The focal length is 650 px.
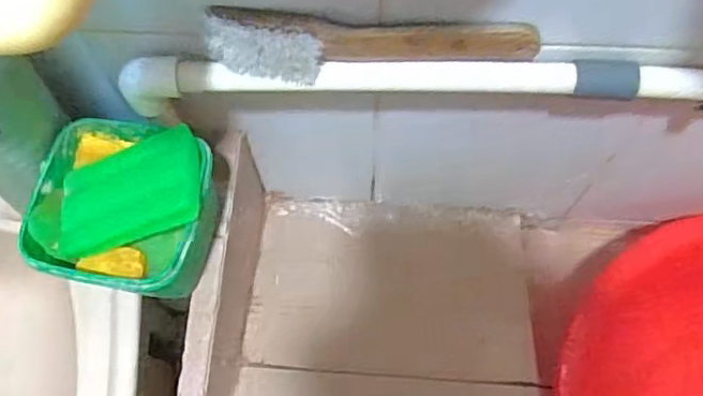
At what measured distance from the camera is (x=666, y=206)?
680 millimetres

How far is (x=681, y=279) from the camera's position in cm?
60.9

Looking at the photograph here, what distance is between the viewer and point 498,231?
659mm

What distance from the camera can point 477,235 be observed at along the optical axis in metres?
0.658

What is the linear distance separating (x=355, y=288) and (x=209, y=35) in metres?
0.310

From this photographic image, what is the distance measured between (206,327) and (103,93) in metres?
0.187

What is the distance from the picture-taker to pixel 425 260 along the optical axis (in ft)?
2.110

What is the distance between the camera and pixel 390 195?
0.675 m

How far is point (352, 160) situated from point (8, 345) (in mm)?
374

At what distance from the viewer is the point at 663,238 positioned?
59.6 centimetres

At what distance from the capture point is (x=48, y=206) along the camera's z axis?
0.439m

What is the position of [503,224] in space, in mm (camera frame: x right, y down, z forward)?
(153, 27, 663)

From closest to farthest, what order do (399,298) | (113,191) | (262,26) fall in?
(262,26) → (113,191) → (399,298)

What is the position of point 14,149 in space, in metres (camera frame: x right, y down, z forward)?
(-0.222, -0.032, 0.426)

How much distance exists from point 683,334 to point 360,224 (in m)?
0.320

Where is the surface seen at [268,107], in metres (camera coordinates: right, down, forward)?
(-0.070, -0.076, 0.550)

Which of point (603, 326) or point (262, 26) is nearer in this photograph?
point (262, 26)

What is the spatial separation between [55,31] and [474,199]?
0.509 meters

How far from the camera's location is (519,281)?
625mm

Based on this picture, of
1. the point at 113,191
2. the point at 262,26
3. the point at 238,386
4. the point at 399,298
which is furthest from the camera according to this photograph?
the point at 399,298

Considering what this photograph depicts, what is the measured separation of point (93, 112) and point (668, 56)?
1.294 ft

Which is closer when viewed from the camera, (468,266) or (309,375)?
(309,375)

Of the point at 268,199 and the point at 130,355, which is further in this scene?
the point at 268,199
